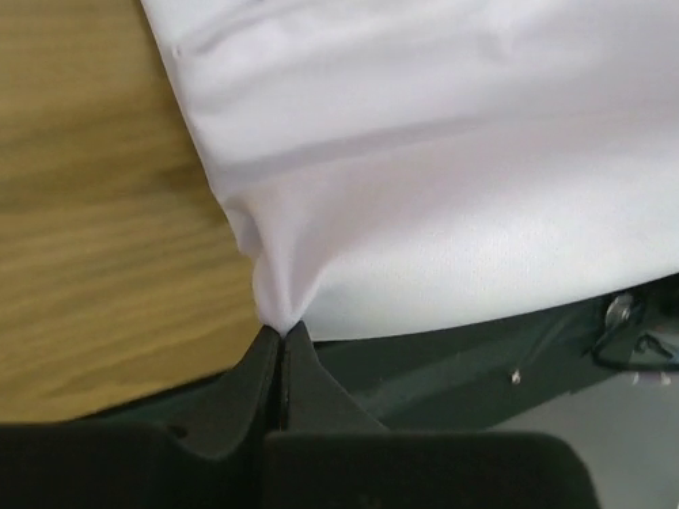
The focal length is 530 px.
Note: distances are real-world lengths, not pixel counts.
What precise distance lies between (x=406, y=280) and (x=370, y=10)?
0.118 m

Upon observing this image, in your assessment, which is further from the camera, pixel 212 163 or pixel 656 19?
pixel 656 19

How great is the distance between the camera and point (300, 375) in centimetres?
9.9

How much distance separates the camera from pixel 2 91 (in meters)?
0.172

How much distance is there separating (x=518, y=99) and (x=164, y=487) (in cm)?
23.1

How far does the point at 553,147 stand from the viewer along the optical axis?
0.555ft

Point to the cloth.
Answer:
(452, 136)

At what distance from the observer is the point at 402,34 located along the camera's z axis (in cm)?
21.3

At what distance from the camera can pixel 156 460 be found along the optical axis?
1.39 inches

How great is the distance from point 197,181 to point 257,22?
67mm

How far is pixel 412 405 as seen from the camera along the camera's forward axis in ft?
1.136

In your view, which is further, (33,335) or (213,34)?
(33,335)

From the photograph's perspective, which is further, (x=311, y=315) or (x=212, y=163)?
(x=212, y=163)

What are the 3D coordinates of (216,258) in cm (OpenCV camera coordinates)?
(-5.6, 0.2, 23.9)

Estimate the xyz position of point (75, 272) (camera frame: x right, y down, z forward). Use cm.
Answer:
(-10.8, 0.7, 21.0)

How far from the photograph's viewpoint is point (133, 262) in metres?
0.220

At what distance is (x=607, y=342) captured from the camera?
42.2cm
